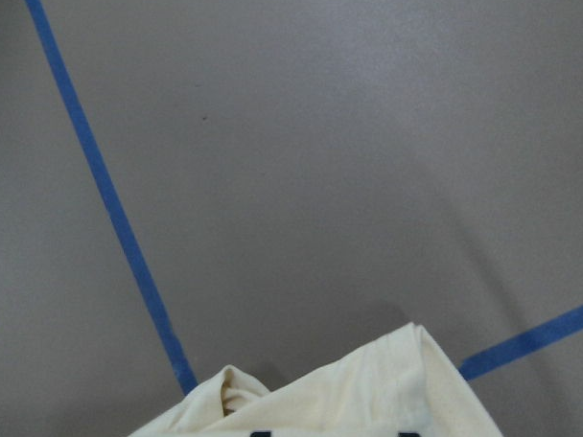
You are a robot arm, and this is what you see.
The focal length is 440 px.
<question>Looking at this photo, what's the depth of point <273, 359>?
1: 0.12 m
2: 0.24 m</question>
<answer>2</answer>
<question>Estimate depth: point <264, 145>.
1: 0.09 m
2: 0.15 m
3: 0.26 m
4: 0.43 m</question>
<answer>3</answer>
<question>Compared with point <134, 315>, is point <549, 88> farther from the camera?
1: Yes
2: No</question>
<answer>2</answer>
<question>Estimate depth: point <186, 348>.
1: 0.25 m
2: 0.15 m
3: 0.09 m</question>
<answer>1</answer>
<question>From the camera, how far is point <364, 295>?
1: 0.23 m
2: 0.44 m
3: 0.83 m
4: 1.58 m</question>
<answer>1</answer>
<question>More than 0.11 m between the camera and point <135, 378>?
1: No
2: Yes</question>
<answer>2</answer>
